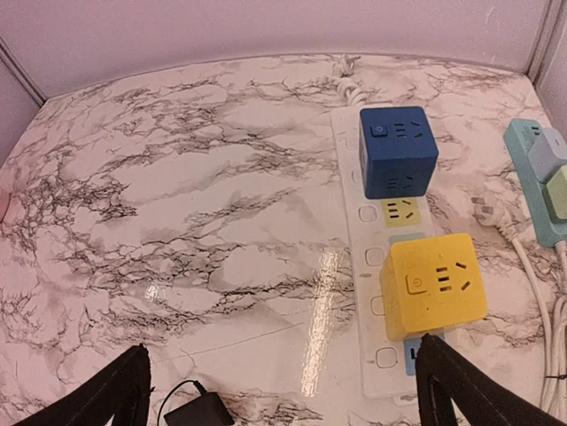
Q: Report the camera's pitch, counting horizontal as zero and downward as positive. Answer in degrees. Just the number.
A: 58
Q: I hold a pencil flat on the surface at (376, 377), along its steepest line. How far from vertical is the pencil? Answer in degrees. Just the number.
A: 86
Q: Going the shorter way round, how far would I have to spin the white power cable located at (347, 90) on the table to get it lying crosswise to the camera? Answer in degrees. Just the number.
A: 84
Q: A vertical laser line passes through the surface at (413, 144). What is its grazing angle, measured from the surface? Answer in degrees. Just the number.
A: 86
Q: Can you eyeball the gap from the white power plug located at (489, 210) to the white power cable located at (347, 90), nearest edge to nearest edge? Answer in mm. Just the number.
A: 171
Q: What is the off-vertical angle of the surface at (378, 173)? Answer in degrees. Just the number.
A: 1
